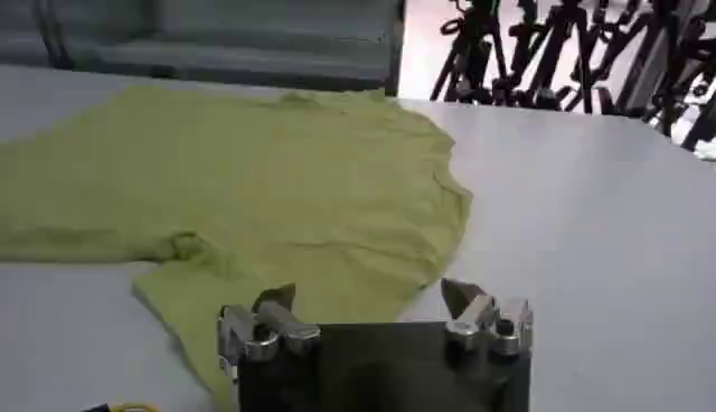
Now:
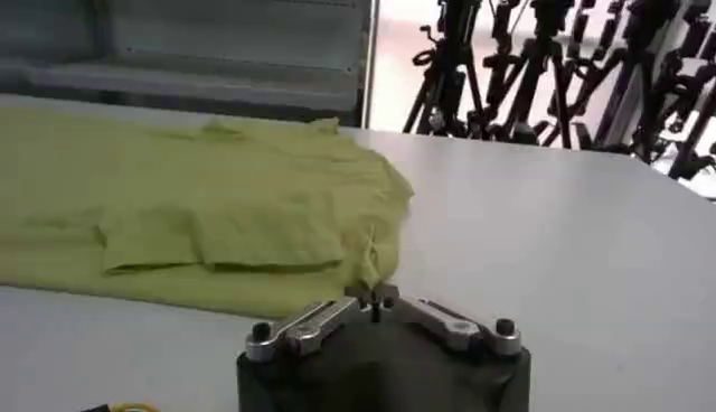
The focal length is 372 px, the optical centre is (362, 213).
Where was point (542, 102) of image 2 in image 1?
[565, 68]
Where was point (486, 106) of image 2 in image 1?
[510, 74]
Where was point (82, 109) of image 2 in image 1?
[176, 85]
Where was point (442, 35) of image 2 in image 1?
[470, 4]
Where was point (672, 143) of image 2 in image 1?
[694, 106]
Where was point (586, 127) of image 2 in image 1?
[609, 91]
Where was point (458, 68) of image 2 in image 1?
[484, 38]
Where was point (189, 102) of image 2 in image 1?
[232, 74]
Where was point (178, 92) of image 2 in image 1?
[229, 66]
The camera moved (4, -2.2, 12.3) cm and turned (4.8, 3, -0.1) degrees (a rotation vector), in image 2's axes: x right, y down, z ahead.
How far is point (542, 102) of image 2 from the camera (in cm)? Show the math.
Same point in image 1: (565, 68)
Lens distortion: small
With the camera's turn undone = (565, 68) rotated by (-4.8, -3, 0.1) degrees = (535, 106)
Disparity in x = 535 - 542 = -7 px, too small to triangulate
Depth ≈ 123.6 cm
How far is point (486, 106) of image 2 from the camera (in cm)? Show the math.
Same point in image 1: (510, 74)
Lens distortion: small
With the camera's turn undone = (510, 74) rotated by (-4.8, -3, 0.1) degrees = (484, 111)
Disparity in y = 111 - 106 = 5 px, too small to triangulate
Depth ≈ 111.6 cm
